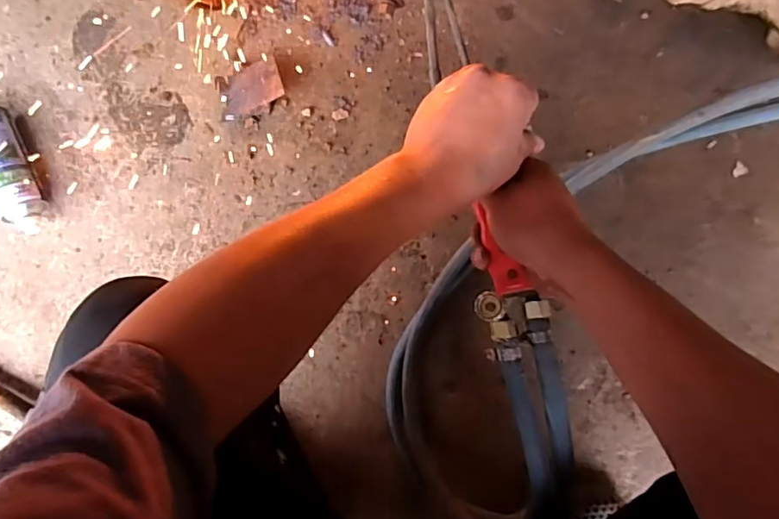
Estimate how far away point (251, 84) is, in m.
0.729
